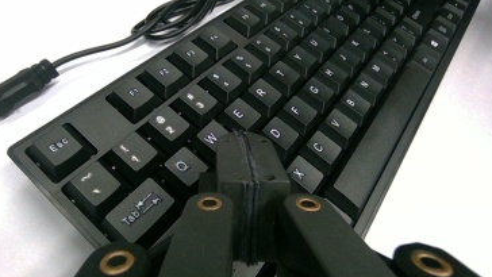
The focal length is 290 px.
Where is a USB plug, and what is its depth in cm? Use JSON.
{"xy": [7, 95], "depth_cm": 13.3}
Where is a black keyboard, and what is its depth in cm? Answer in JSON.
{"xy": [311, 69], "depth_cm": 16.5}
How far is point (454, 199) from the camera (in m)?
0.156
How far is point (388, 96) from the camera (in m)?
0.164
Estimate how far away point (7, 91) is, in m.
0.134
